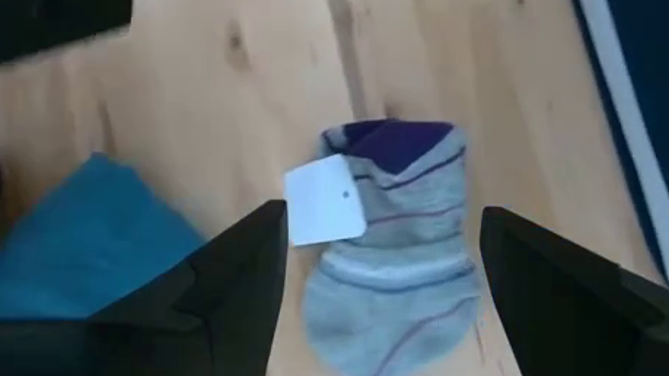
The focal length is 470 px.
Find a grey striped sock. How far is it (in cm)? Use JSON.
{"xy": [392, 258], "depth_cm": 19.8}
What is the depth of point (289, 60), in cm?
24.3
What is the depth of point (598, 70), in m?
0.252
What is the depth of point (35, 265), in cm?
18.4
